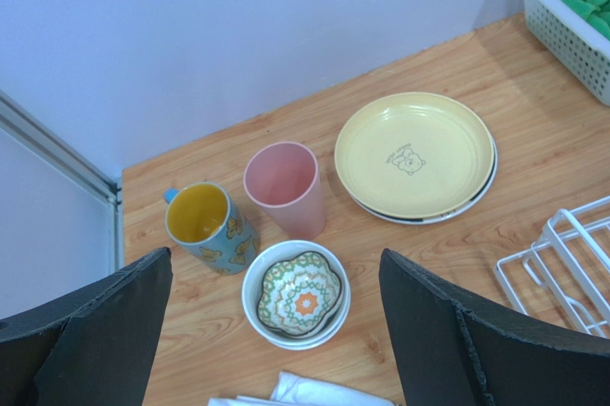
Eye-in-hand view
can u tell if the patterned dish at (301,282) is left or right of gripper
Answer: Right.
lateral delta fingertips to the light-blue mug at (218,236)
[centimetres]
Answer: 6.8 cm left.
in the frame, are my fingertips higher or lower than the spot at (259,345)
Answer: Higher.
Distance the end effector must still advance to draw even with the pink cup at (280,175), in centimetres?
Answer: 26.8 cm.
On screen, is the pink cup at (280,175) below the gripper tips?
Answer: No.
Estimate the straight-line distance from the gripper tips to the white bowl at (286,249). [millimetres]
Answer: 291 mm.
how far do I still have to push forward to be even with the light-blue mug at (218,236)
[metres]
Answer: 0.176 m.
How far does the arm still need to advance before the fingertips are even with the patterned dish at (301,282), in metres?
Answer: 0.145 m.
